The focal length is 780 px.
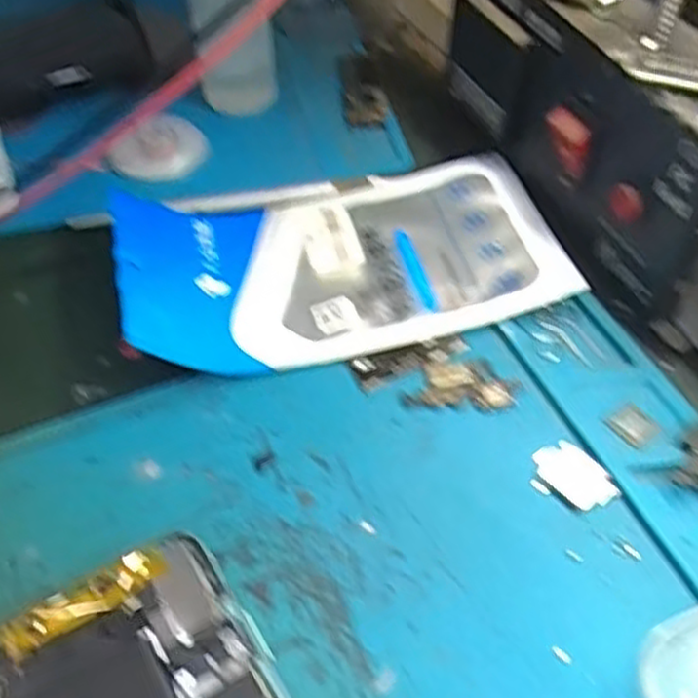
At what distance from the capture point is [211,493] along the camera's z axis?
251 mm

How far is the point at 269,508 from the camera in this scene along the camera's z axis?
0.248 m

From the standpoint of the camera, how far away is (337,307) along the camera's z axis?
0.969ft

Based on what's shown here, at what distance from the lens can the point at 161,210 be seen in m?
0.322

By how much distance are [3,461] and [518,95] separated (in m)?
0.233

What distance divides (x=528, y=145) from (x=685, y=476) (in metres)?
0.145

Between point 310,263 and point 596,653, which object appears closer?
point 596,653

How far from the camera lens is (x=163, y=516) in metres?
0.248

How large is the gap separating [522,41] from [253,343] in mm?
150

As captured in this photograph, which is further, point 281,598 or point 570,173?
point 570,173

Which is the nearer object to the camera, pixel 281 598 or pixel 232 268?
pixel 281 598

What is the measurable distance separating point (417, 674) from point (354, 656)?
1.8 centimetres

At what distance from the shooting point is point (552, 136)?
11.60 inches

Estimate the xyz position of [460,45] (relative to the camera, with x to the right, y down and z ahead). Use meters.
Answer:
(0.047, -0.128, 0.328)

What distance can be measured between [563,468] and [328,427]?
0.079 meters

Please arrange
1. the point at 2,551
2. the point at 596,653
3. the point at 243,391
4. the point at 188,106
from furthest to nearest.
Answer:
1. the point at 188,106
2. the point at 243,391
3. the point at 2,551
4. the point at 596,653

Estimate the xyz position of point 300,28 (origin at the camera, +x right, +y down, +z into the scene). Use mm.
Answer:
(-24, -158, 386)

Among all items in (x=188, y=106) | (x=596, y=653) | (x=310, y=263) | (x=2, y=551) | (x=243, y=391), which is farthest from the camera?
(x=188, y=106)

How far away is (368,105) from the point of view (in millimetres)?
368

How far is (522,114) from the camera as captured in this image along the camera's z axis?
0.310m

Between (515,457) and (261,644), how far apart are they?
10.0 centimetres

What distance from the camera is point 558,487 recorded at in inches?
9.71

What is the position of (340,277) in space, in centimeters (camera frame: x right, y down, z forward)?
(-0.3, -2.8, 30.3)
